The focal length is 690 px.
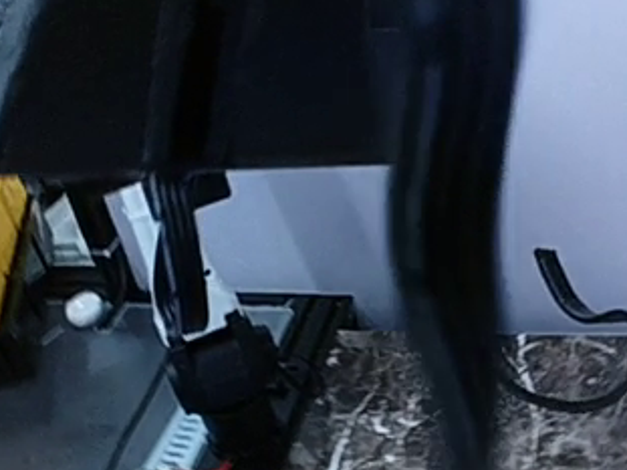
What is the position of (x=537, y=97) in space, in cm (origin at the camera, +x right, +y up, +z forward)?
(19.6, 12.3, 58.1)

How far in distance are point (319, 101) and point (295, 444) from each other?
560 mm

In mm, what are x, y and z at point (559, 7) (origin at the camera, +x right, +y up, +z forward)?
(202, 193, 532)

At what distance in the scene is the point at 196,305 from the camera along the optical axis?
1.646 feet

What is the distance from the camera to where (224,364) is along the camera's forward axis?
1.678ft

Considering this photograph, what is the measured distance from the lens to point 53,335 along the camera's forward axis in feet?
2.67

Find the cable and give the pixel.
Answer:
(448,390)

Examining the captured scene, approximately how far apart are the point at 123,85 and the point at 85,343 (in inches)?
30.50

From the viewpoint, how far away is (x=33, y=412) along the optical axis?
69.7 centimetres

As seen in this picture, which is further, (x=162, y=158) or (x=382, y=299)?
(x=382, y=299)

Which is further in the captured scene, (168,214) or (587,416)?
(587,416)

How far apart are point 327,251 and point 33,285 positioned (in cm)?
45.0

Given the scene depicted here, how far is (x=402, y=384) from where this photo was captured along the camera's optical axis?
63.8 cm

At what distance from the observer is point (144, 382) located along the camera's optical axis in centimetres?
70.8

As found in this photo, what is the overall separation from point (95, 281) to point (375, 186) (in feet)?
1.42

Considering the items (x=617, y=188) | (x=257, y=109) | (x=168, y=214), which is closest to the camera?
(x=257, y=109)

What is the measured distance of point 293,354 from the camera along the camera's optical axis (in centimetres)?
70.5

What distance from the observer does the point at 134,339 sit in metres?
0.77
